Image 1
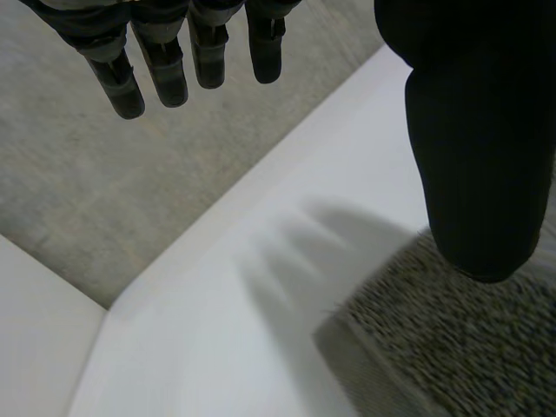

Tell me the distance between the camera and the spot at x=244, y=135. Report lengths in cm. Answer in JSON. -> {"answer_cm": 54.0}
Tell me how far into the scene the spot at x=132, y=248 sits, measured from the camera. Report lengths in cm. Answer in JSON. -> {"answer_cm": 53.9}
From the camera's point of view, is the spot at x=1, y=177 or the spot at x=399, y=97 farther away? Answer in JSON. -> {"answer": "spot at x=1, y=177"}
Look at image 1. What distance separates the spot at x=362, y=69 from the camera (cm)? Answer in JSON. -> {"answer_cm": 54.2}
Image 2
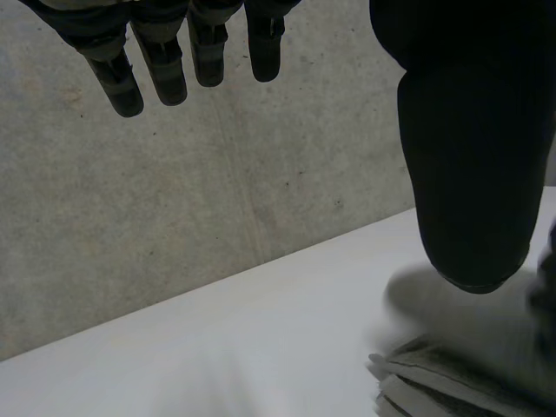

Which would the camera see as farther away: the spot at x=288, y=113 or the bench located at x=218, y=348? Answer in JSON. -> {"answer": "spot at x=288, y=113"}
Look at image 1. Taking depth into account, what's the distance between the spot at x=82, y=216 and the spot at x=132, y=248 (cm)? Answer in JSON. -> {"answer_cm": 8.6}
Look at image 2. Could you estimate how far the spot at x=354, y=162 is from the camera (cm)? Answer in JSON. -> {"answer_cm": 80.0}
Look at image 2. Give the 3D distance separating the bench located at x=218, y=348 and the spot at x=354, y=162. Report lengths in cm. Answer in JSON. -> {"answer_cm": 52.2}
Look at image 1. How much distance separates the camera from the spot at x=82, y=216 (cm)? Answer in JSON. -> {"answer_cm": 50.8}
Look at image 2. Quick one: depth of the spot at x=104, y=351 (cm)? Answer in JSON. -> {"answer_cm": 53.3}
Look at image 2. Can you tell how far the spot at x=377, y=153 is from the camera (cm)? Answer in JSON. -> {"answer_cm": 81.9}
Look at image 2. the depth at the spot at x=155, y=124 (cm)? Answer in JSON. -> {"answer_cm": 64.0}
